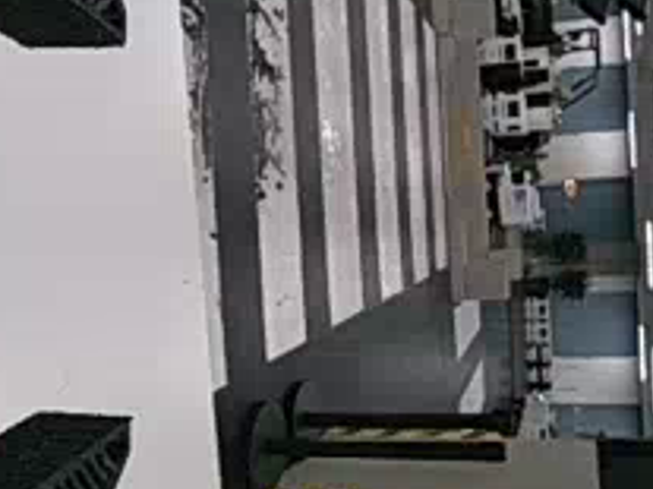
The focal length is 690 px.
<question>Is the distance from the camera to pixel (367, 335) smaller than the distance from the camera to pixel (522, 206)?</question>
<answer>yes</answer>
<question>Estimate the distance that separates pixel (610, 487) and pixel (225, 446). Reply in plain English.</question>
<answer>About 129 cm.</answer>
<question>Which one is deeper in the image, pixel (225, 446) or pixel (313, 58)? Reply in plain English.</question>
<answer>Pixel (313, 58) is the farther one.</answer>
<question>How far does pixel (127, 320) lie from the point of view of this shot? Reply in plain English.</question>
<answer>61 cm or so.</answer>
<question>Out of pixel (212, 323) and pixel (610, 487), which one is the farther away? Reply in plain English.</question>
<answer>My answer is pixel (212, 323).</answer>
